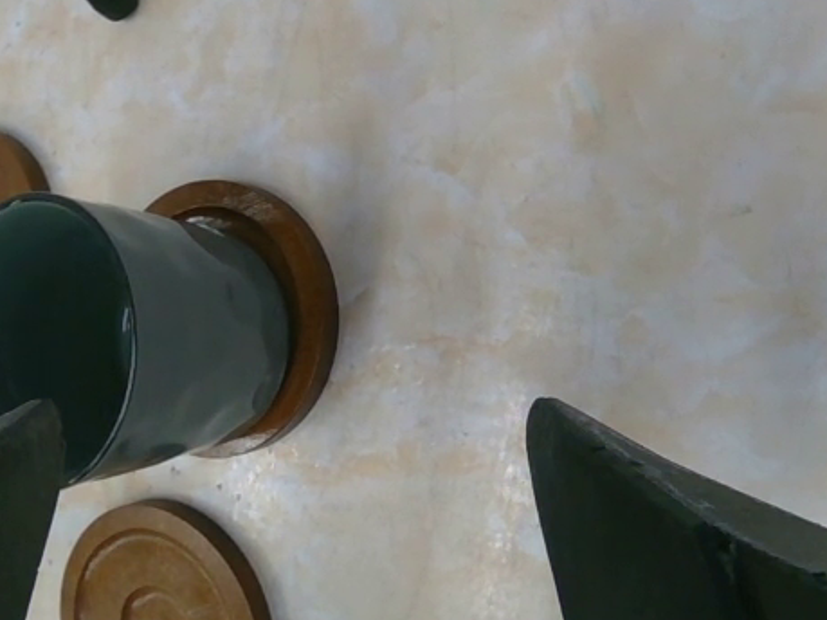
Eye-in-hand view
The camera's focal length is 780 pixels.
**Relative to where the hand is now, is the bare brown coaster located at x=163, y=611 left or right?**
Left.

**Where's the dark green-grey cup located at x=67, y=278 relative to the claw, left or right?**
Left.

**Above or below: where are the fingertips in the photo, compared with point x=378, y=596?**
Above.

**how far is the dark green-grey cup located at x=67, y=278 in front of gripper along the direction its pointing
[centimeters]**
11 cm.

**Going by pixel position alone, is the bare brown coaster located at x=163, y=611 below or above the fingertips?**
Below.

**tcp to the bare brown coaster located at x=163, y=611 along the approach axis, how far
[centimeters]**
3 cm.

